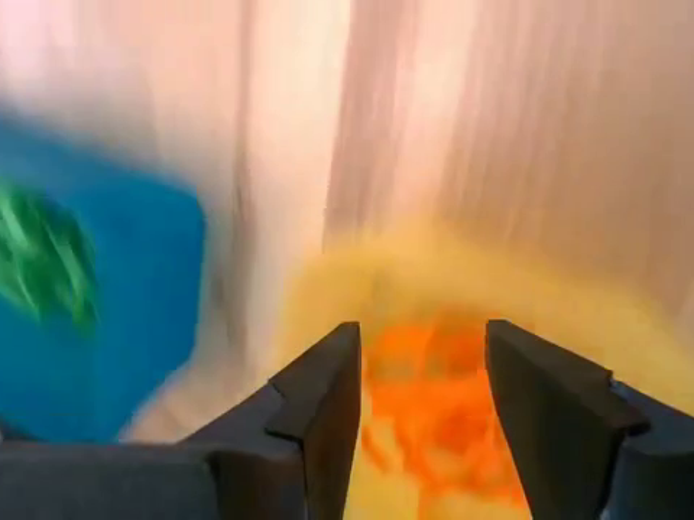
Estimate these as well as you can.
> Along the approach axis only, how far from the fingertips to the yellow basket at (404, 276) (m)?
0.093
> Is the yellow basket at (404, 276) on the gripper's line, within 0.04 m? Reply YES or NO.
YES
